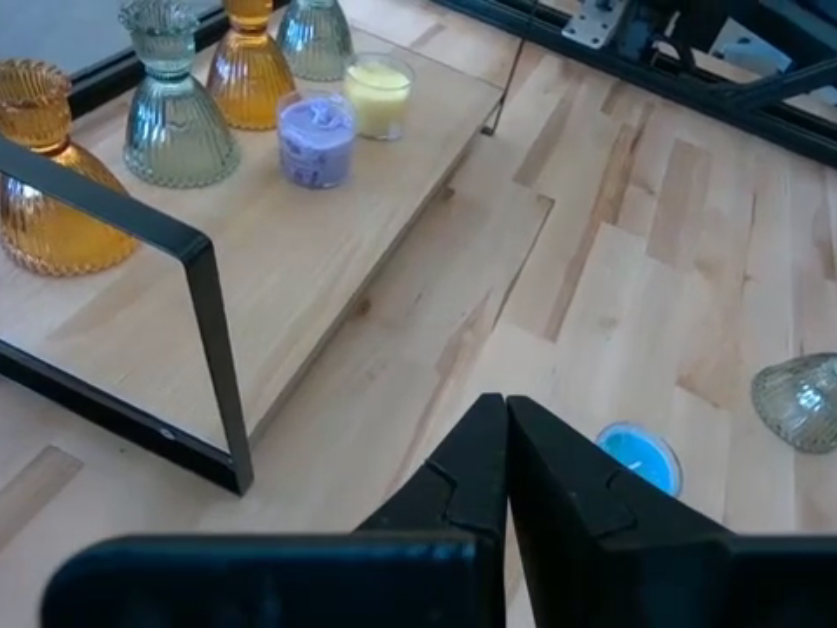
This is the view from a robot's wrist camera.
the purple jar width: 2 inches
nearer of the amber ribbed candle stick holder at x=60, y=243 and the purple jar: the amber ribbed candle stick holder
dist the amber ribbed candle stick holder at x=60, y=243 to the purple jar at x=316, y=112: 6 inches
